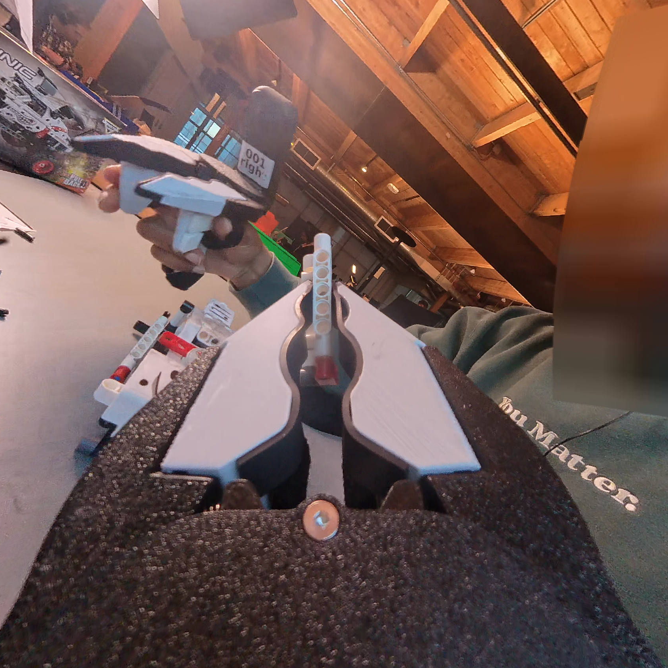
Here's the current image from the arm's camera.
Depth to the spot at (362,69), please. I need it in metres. About 3.603 m
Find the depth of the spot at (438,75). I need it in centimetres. About 346.2 cm
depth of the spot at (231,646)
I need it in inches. About 1.6 in
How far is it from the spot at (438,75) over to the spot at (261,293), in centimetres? About 440.2 cm
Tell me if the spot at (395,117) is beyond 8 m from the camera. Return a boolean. False
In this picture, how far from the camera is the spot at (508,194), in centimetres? About 405.1 cm
